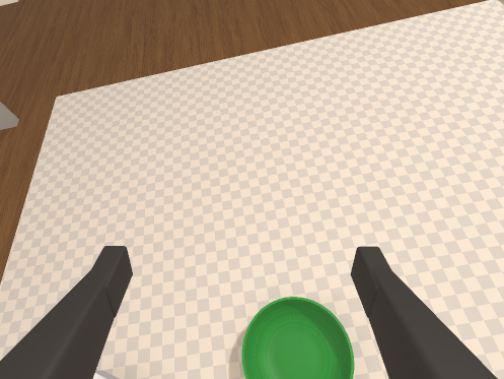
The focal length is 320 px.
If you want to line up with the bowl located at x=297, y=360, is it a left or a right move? Right.
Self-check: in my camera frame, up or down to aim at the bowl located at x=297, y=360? Down.
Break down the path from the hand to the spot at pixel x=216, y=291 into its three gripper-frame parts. Left by 0.037 m / down by 0.266 m / forward by 0.218 m.
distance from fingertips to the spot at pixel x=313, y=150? 0.448 m.
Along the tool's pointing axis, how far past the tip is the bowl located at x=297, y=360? 0.133 m.
